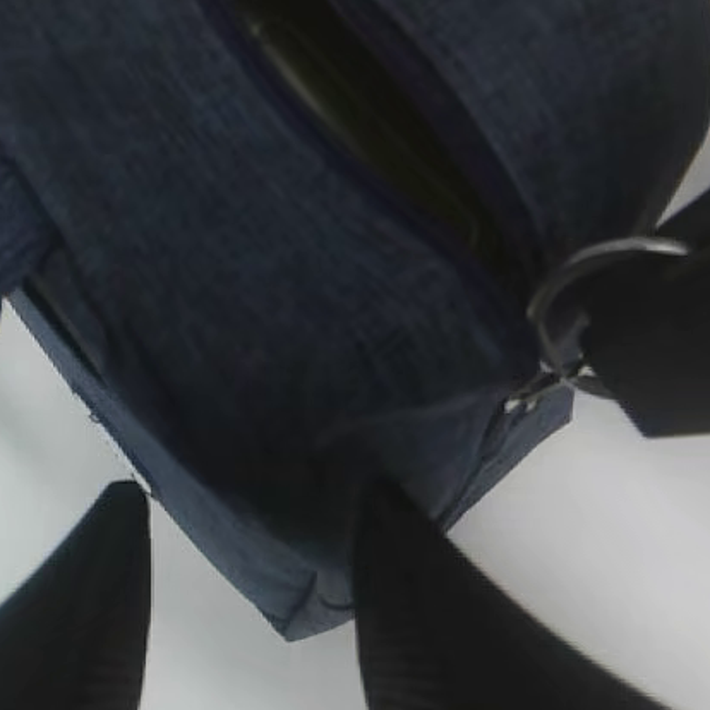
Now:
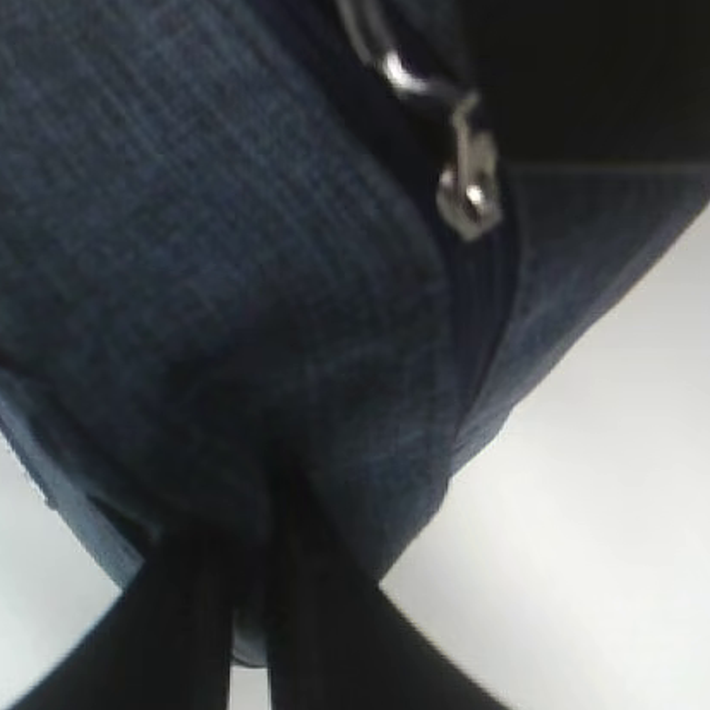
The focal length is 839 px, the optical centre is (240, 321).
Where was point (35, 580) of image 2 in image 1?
[182, 622]
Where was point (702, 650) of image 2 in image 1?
out of view
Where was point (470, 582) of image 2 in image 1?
[584, 585]
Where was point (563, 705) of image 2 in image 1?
[691, 694]
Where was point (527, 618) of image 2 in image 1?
[644, 614]
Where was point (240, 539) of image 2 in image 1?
on the gripper
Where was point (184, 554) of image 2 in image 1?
on the gripper
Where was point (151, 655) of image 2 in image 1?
on the gripper
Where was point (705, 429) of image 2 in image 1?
out of view
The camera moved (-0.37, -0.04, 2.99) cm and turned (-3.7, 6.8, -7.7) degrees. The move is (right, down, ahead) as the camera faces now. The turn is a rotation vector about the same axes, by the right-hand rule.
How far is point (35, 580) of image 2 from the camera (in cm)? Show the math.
Match in image 1: (182, 622)
Lens distortion: small
With the camera's turn undone = (182, 622) rotated by (3.7, -6.8, 7.7) degrees = (47, 550)
Parallax in y = 550 − 580 = -30 px
Pixels from centre = 550 − 321 = 229 px
Depth = (focal length × move down − pixels from centre × move ahead) ÷ parallax = (839 × (-0.04) − 229 × 2.99) ÷ (-30) = (-33.56 − 684.71) ÷ (-30) = -718.27 ÷ (-30) = 23.9 cm
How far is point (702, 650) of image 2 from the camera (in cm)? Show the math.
Match in image 1: out of view, so can't triangulate
Estimated depth ≈ 23.6 cm
